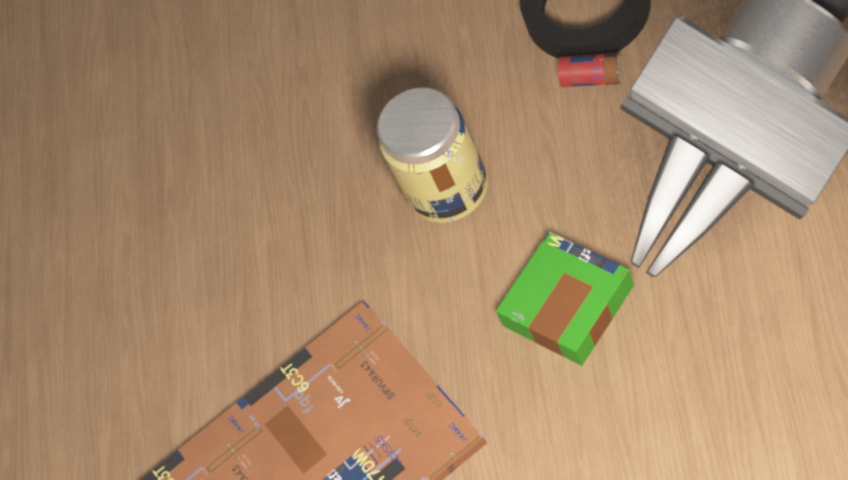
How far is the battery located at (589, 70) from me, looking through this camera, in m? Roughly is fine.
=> Roughly 1.5 meters
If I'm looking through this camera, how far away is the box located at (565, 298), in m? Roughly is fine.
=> Roughly 1.4 meters
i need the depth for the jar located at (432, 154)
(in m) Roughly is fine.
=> Roughly 1.4 meters
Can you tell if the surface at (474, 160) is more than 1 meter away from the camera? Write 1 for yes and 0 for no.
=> 1
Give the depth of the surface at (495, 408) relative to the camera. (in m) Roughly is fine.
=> Roughly 1.4 meters
